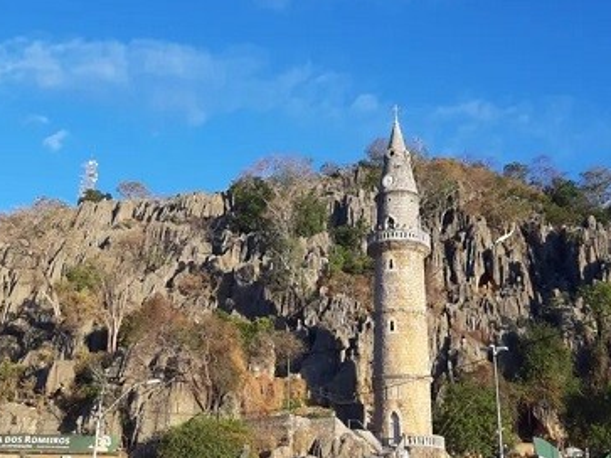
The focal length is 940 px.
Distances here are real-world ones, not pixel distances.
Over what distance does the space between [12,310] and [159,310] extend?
17.8m

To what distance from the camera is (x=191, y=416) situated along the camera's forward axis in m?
51.5

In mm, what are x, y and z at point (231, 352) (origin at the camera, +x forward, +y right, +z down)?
(56320, -4419, 7396)

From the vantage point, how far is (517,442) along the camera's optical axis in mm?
56836

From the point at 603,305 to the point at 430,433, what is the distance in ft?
73.3

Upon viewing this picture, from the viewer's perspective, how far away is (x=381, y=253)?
52733mm

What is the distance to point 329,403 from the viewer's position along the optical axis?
59.6 metres

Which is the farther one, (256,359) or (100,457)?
(256,359)

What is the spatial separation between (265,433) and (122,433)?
8.04 metres

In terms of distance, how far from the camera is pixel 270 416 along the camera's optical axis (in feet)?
165

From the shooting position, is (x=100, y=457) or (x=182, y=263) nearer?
(x=100, y=457)

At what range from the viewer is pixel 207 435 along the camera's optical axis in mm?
46435

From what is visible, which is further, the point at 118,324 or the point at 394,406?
the point at 118,324

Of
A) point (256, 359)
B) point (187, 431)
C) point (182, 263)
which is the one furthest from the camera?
point (182, 263)

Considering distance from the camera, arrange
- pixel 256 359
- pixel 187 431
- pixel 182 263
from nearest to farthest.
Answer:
pixel 187 431
pixel 256 359
pixel 182 263

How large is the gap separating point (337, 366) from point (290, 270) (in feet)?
37.5

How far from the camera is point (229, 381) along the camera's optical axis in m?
54.2

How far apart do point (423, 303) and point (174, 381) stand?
1446 centimetres

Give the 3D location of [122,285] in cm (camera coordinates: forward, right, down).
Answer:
(6434, -1249, 384)

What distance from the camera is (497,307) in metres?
69.7

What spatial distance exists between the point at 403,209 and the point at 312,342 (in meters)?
14.1

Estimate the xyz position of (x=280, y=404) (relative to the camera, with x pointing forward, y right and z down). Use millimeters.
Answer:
(57456, -1534, 10737)

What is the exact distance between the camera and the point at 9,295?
73.8m
